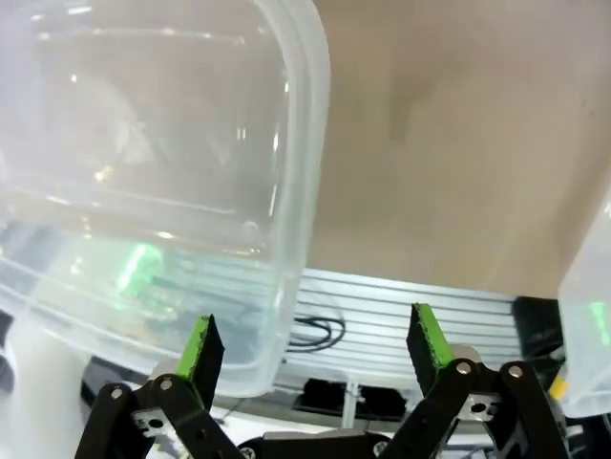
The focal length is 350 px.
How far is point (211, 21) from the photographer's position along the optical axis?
146 millimetres

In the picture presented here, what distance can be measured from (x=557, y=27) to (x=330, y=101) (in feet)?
0.415

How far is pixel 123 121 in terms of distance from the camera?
7.33 inches

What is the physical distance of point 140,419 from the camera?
9.2 centimetres

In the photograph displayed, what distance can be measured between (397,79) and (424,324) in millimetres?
114

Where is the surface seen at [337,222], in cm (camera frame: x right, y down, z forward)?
(1.7, -0.9, 21.8)

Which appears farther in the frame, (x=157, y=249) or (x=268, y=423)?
(x=268, y=423)

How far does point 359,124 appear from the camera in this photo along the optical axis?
0.174 meters

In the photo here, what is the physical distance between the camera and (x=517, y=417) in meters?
0.078

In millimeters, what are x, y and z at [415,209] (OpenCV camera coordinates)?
(63, -16, 200)

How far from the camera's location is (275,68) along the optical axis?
0.154 meters

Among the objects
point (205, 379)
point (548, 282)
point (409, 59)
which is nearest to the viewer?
point (205, 379)

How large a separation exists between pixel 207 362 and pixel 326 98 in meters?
0.131

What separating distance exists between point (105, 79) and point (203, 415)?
0.195 m

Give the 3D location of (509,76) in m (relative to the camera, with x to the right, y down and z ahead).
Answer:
(0.099, -0.079, 0.139)

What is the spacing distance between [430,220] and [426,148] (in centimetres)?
4.8

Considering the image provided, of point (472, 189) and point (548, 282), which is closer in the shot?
point (472, 189)

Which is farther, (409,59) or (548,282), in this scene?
(548,282)

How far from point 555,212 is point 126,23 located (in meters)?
0.279

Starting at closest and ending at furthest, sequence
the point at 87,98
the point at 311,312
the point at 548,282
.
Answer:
the point at 87,98 < the point at 548,282 < the point at 311,312

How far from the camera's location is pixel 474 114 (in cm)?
15.7

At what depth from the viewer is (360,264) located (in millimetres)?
237

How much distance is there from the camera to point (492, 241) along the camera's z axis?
0.667 ft
